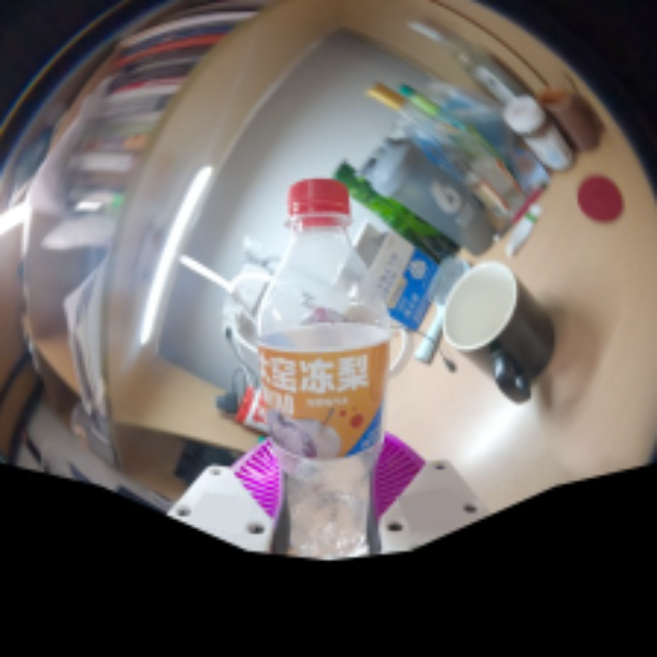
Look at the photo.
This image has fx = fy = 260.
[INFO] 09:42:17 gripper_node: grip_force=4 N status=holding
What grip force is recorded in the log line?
4 N

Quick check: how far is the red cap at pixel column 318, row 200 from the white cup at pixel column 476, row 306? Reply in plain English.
Roughly 7.9 inches in a straight line.

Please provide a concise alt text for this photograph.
A clear plastic bottle with an orange label is held by a gripper above a cluttered desk.

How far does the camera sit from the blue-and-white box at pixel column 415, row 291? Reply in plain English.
It's about 16.4 inches away.

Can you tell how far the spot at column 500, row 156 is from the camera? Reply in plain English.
It's 11.7 inches away.

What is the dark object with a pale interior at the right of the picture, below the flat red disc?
A mug

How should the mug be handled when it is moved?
It should be grasped by its handle or body and kept upright, in case it contains liquid.

